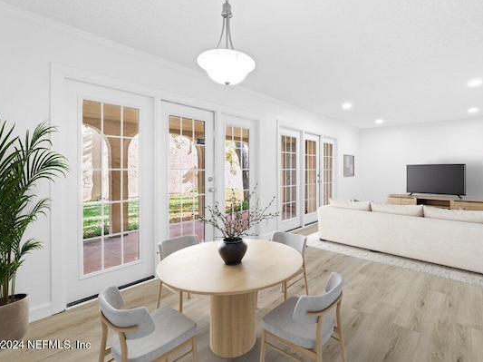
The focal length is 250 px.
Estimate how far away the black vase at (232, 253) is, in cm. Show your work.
Endpoints: (218, 249), (247, 249)
True size ~ 19.5 cm
Size in the image = 247 - 218 = 29 px
Distance from the camera = focal length * true size / size in the image = 250 * 19.5 / 29 = 168.1 cm
